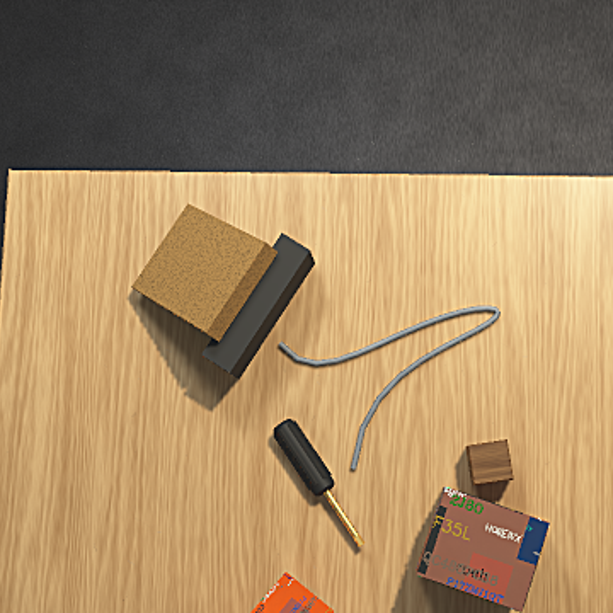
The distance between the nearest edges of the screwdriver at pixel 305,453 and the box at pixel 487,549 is 0.052m.
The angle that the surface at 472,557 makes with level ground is 0 degrees.
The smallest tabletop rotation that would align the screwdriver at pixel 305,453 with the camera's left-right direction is 56 degrees.
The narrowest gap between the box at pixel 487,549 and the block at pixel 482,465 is 0.010m.
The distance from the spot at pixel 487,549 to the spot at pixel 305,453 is 0.190m.
